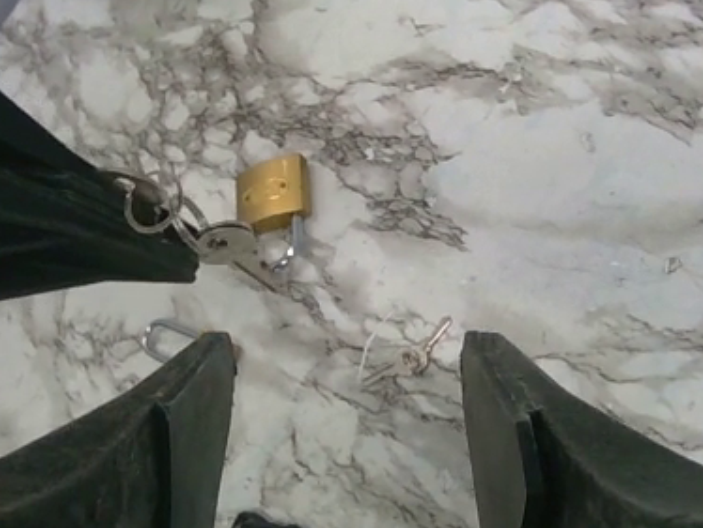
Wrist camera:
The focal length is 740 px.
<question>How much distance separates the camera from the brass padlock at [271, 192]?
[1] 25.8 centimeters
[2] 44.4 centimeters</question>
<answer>2</answer>
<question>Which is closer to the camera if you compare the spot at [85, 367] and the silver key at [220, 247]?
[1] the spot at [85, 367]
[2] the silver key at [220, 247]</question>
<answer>2</answer>
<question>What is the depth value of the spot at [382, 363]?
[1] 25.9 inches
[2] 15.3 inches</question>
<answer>2</answer>
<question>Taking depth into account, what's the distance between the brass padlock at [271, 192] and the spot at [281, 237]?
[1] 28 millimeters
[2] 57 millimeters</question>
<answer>1</answer>
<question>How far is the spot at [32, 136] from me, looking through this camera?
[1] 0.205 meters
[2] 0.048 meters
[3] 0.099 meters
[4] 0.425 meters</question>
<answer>1</answer>
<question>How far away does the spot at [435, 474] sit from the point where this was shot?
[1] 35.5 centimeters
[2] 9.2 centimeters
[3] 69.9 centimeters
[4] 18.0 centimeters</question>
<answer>1</answer>
